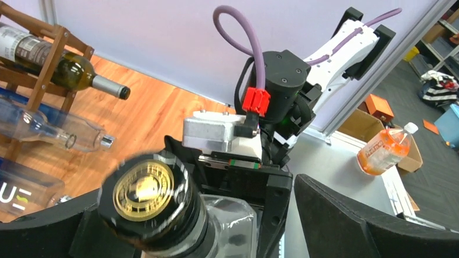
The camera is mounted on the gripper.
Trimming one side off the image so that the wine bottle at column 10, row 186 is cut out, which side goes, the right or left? left
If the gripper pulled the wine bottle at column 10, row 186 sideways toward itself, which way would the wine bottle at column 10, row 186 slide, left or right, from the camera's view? right
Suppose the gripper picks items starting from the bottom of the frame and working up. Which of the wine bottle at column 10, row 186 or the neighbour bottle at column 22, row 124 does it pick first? the wine bottle
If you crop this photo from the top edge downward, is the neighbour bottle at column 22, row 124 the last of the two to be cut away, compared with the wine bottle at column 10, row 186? no
